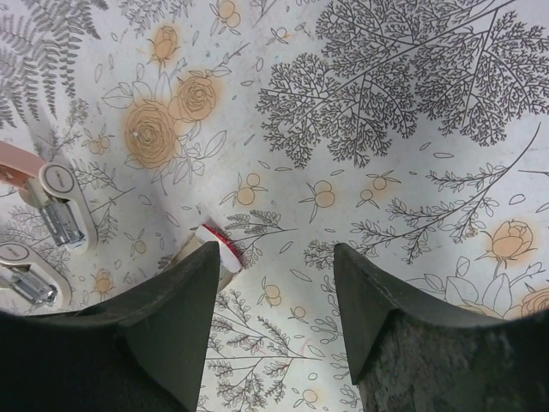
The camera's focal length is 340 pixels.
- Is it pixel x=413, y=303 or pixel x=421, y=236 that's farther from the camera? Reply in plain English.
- My answer is pixel x=421, y=236.
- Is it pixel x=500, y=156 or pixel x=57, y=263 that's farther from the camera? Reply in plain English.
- My answer is pixel x=57, y=263.
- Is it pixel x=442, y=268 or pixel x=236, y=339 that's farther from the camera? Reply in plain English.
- My answer is pixel x=236, y=339.
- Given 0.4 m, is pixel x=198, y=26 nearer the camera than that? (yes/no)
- yes
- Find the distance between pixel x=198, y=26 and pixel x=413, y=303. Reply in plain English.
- Best guess: 0.191 m.
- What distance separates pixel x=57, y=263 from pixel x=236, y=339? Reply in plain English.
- Around 0.159 m, point to point.
